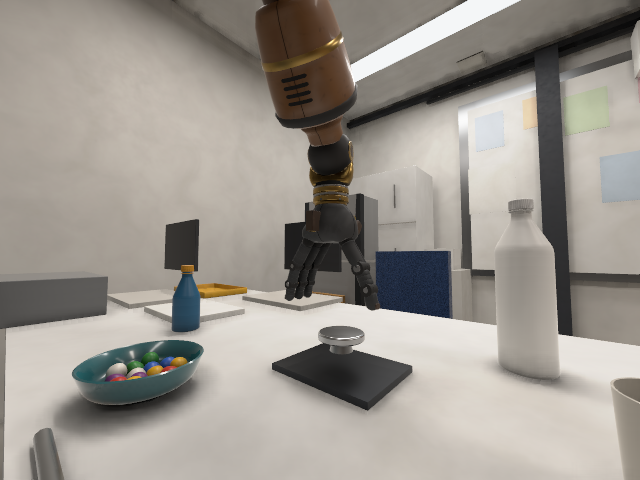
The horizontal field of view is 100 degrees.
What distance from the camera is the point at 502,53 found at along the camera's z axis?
109.31 inches

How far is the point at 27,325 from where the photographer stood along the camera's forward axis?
71.1 cm

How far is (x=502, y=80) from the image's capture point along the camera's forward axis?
2.868m

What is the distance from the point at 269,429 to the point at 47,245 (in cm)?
206.2

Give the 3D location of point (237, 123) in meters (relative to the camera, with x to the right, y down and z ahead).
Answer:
(-0.813, -1.148, 2.629)

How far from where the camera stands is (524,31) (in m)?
2.503

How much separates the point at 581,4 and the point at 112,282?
428.3 centimetres

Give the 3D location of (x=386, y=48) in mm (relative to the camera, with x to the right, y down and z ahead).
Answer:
(661, -1904, 2652)

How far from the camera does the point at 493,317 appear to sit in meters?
2.832

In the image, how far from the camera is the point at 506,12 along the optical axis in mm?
2306

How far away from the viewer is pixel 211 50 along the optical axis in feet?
8.031

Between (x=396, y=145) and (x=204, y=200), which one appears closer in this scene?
(x=204, y=200)

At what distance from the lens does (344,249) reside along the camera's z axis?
16.09 inches

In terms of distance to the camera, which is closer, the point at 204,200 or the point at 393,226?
the point at 204,200

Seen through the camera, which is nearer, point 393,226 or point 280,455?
point 280,455

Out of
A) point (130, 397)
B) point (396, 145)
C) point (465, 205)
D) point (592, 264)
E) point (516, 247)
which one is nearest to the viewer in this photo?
point (130, 397)

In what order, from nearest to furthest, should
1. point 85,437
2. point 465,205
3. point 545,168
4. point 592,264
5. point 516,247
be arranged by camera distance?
point 85,437 → point 516,247 → point 592,264 → point 545,168 → point 465,205

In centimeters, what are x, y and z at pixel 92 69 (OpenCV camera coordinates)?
(-152.8, -114.5, 179.1)

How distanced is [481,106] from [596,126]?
3.286 ft

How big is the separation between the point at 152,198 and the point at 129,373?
6.628 ft

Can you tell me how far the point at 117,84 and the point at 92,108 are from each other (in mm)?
264

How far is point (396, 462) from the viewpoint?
24.2 cm

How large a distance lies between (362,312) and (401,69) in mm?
3147
